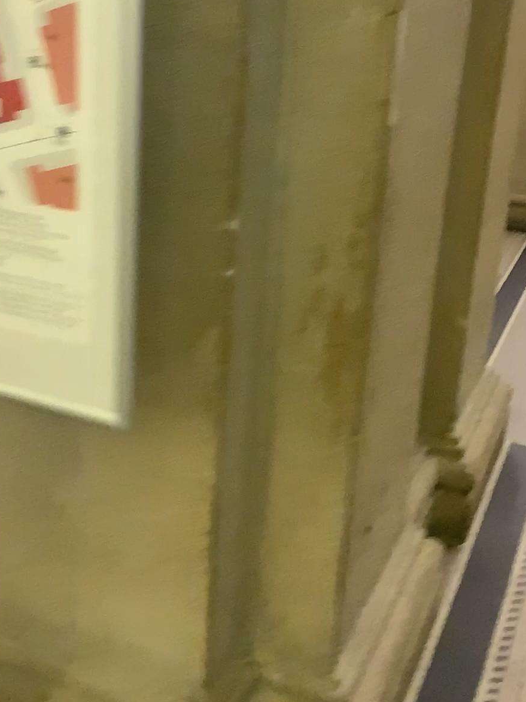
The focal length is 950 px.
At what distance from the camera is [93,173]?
3.64ft

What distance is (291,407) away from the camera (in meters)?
1.71

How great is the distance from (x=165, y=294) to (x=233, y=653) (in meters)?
0.71

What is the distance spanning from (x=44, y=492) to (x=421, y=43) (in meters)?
1.04

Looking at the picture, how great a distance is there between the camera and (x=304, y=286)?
5.32 ft

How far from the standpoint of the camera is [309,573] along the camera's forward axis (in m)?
1.81

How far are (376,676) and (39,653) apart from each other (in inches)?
26.0

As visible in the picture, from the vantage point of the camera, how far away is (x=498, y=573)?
2639mm

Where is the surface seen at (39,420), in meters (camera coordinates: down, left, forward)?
(0.12, 0.40, 1.72)

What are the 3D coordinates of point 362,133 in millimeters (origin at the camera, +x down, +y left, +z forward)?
(-346, -160, 1494)

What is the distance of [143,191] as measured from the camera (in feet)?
4.91

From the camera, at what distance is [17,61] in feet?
3.65

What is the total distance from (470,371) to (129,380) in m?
1.61

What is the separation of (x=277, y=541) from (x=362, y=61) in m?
0.89

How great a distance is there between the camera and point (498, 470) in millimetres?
3183

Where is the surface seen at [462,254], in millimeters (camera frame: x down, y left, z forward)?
(-263, -544, 2594)

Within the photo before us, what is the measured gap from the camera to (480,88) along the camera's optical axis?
2.44m
